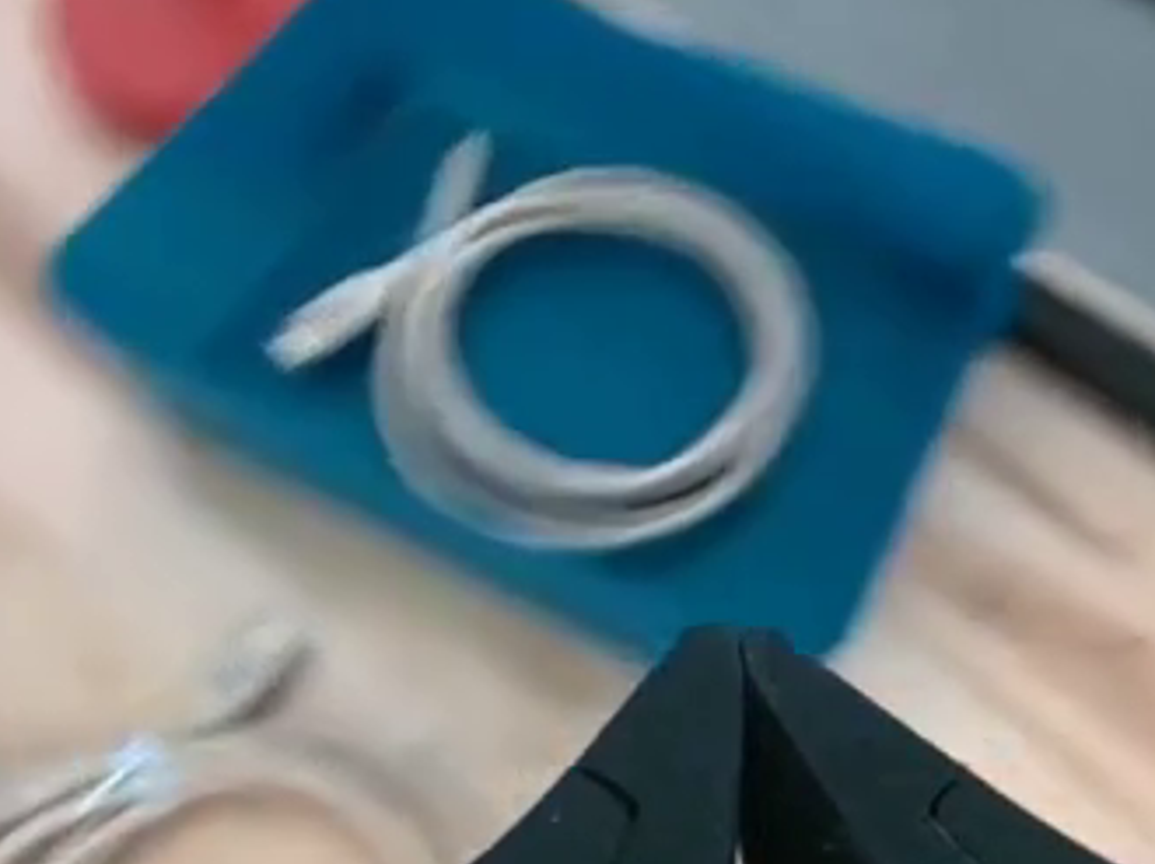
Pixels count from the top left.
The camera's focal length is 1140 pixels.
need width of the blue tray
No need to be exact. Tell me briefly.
The blue tray has a width of 261 millimeters.
